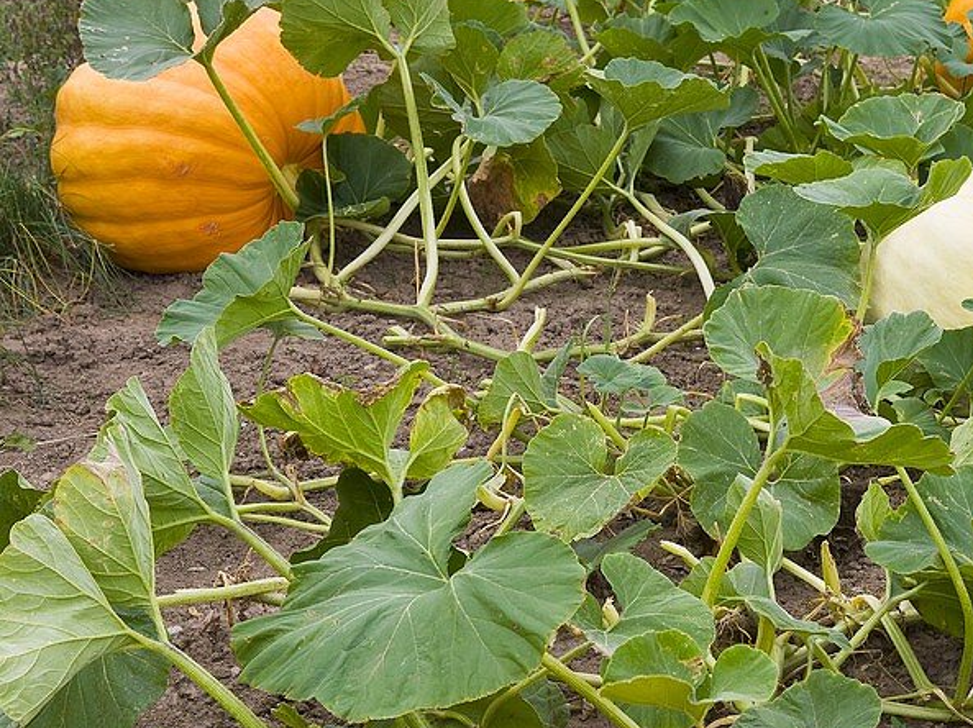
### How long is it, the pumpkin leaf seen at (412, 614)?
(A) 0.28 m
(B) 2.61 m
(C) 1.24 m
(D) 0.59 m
(A) 0.28 m

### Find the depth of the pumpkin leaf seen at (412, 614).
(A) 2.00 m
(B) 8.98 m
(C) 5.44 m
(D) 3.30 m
(A) 2.00 m

